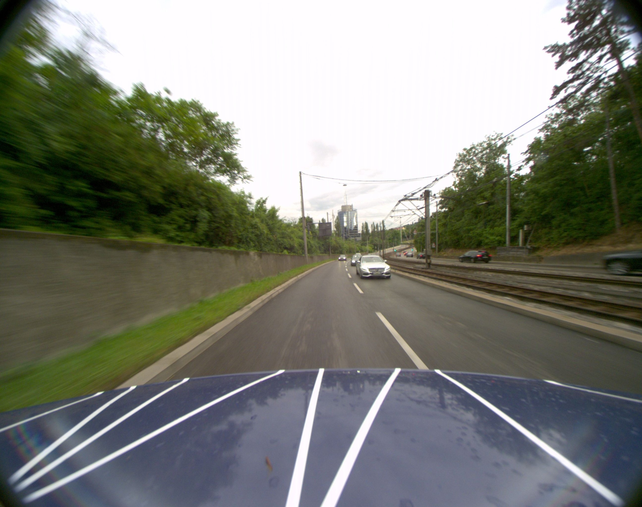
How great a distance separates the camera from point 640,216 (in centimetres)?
1575

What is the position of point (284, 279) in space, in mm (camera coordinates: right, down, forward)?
(-2106, 1331, 12659)

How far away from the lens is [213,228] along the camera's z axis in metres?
9.54

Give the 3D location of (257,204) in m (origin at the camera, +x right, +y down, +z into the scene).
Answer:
(-6.30, -5.03, 21.82)

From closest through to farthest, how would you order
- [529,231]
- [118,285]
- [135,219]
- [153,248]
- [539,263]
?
[118,285] < [153,248] < [135,219] < [539,263] < [529,231]

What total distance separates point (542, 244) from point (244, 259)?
94.7 feet

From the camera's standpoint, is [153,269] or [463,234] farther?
[463,234]

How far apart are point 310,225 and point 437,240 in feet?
99.3

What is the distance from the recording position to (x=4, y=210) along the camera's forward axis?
3714 millimetres

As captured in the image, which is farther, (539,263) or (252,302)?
(539,263)

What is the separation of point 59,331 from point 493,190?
37742 millimetres

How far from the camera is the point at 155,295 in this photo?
475 centimetres

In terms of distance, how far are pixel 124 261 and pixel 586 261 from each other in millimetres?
27740

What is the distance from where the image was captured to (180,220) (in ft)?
29.2

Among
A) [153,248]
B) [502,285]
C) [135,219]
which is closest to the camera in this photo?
[153,248]

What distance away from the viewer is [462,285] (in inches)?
469

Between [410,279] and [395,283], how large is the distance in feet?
4.13

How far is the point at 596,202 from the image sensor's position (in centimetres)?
2097

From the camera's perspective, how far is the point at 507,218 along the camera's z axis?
1130 inches

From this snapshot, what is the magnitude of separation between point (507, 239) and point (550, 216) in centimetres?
518

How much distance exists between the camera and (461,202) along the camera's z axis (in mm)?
38795

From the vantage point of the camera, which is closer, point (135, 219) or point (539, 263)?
point (135, 219)

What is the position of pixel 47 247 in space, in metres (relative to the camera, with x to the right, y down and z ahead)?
(-3.69, -0.11, 3.03)
